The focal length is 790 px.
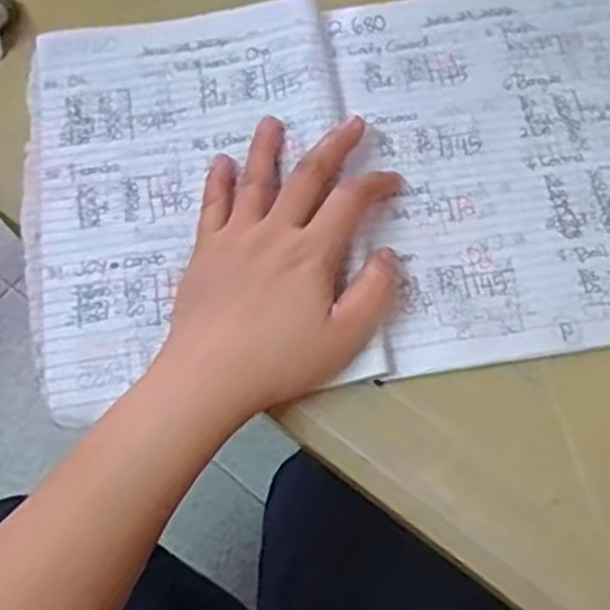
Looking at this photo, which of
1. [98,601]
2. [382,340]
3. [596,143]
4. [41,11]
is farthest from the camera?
[41,11]

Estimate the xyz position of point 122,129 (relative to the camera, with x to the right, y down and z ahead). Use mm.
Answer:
(-108, -105, 474)

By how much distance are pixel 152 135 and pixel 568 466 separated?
0.978ft

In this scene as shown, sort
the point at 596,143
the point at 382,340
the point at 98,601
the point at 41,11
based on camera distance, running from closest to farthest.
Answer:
the point at 98,601 < the point at 382,340 < the point at 596,143 < the point at 41,11

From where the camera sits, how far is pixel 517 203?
17.49 inches

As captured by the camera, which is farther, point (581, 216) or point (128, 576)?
point (581, 216)

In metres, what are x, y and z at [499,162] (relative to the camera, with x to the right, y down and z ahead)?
(0.115, -0.084, 0.455)

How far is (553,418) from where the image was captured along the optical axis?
1.320 ft

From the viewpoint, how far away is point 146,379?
388 millimetres

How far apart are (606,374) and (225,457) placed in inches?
29.31

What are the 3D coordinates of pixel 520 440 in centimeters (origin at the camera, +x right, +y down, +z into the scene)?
(10.9, 6.8, 40.0)

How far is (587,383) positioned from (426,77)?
0.207 m

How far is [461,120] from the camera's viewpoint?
18.35 inches

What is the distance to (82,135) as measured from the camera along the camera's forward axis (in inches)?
18.60

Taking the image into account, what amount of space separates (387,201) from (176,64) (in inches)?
6.26

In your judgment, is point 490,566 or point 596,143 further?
point 596,143

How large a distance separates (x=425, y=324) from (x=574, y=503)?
0.114 metres

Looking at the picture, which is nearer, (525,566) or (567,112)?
(525,566)

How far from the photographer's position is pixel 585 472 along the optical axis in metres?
0.394

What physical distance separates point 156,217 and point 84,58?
0.122 metres

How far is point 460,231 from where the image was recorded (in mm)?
441

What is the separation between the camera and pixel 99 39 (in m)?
0.494

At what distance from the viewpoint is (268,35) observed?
48.6 centimetres
